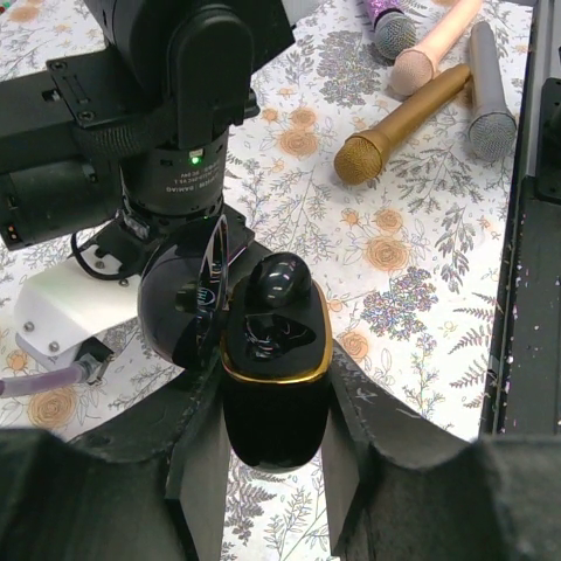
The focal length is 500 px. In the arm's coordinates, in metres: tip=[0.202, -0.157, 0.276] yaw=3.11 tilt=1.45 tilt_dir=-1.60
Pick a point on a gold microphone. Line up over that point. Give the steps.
Gold microphone: at (365, 152)
Going straight down, the gripper lands at: (275, 348)
Gap right in the picture ≈ 0.082 m
Gap up in the picture ≈ 0.317 m
Picture right, in the arm's axes = (cos(yaw), sin(yaw)) = (cos(3.11), sin(3.11)) = (-1.000, 0.032)
Picture up, in the arm's axes = (-sin(yaw), cos(yaw)) = (-0.032, -1.000)
Move = gap right * picture right + gap up * picture up = 0.082 * (-1.000, 0.032) + 0.317 * (-0.032, -1.000) = (-0.092, -0.314) m
New position = tip + move = (0.202, -0.157) + (-0.092, -0.314) = (0.110, -0.471) m
Length of the move = sqrt((-0.092)^2 + (-0.314)^2) = 0.327 m
Already lined up (within 0.02 m)? 0.327 >= 0.02, so no
